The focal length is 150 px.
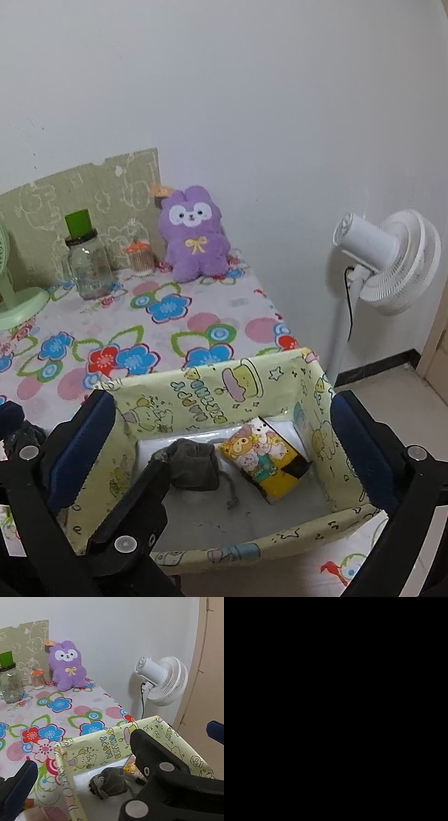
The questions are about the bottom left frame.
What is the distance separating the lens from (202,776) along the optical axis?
17.9 cm

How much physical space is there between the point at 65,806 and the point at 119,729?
6.35 inches

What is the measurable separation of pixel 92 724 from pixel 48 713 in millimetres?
145

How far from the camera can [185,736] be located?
1269mm

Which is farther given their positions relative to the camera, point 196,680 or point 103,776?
point 196,680

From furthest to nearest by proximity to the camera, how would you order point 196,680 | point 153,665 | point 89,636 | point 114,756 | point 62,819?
point 196,680 > point 153,665 > point 89,636 > point 114,756 > point 62,819

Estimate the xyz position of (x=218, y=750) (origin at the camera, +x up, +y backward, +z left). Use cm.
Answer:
(-30.9, -92.4, -87.2)

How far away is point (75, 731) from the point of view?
1.187ft

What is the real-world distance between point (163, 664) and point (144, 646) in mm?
160

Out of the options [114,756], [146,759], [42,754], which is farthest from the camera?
[42,754]

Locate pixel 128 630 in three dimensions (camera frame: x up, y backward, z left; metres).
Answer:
(0.418, -0.705, -0.099)

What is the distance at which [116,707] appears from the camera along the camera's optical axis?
0.472 meters

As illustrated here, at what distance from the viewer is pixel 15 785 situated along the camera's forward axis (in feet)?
0.225

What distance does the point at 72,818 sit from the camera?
113mm

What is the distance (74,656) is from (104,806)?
522 mm

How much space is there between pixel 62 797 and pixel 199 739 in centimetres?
124.9

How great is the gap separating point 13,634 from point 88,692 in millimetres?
410

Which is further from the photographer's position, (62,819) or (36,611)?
(36,611)

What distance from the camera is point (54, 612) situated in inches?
19.20

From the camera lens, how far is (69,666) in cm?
52.5

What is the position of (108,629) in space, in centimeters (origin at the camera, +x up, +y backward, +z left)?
(39.2, -65.3, 0.6)

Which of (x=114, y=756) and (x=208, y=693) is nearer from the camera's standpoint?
(x=114, y=756)

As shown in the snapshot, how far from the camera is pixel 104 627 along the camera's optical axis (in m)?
0.639
